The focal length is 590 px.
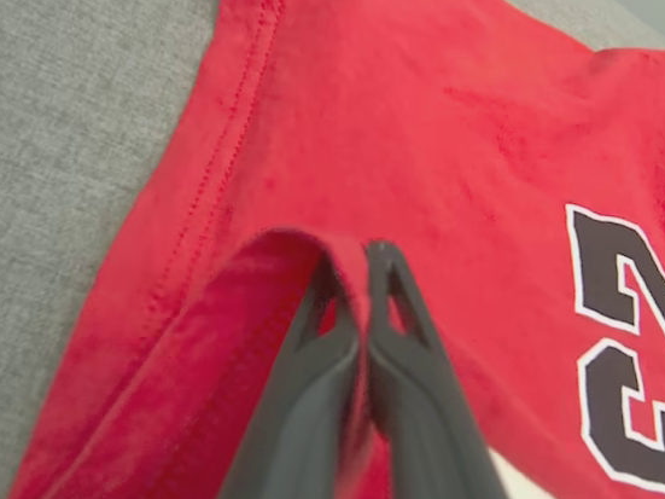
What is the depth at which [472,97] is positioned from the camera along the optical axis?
0.715ft

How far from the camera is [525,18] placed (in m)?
0.26

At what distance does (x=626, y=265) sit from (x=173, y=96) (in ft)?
0.57

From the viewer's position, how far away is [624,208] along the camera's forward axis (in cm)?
23.6

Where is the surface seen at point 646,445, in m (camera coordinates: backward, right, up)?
(-0.190, 0.102, -0.063)

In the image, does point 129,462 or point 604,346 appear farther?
point 604,346

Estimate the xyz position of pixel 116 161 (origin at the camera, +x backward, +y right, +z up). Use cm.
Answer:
(-13.9, -5.1, 2.1)

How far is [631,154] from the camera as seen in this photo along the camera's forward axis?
0.828 ft

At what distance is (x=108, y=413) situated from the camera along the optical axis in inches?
4.61

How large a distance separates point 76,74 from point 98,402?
0.08m

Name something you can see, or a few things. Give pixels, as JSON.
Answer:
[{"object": "red cloth", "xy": [237, 324]}]

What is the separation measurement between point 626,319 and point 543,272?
0.127 ft

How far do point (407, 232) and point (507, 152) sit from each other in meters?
0.07

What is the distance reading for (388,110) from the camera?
0.19 metres

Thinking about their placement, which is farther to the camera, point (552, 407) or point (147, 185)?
point (552, 407)

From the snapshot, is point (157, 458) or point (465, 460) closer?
point (465, 460)

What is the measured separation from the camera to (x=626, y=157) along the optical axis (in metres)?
0.25

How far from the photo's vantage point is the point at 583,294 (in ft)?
0.67
